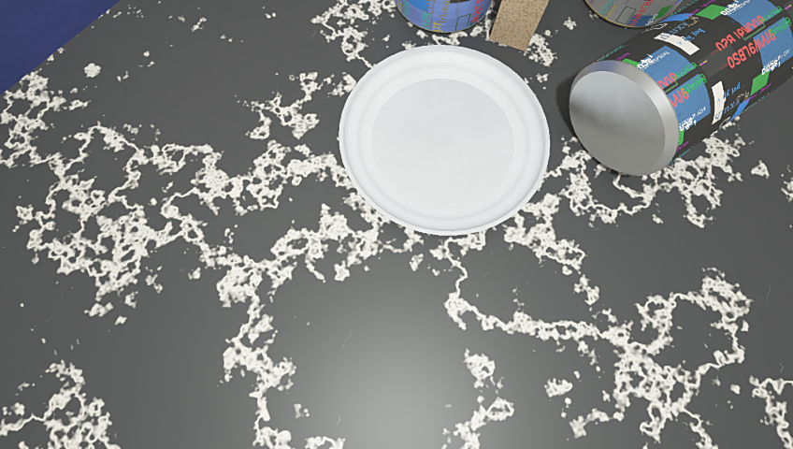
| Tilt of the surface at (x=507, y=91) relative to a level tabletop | 23° |
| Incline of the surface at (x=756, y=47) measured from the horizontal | 21° |
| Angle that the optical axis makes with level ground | 74° |
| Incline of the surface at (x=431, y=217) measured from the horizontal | 22° |
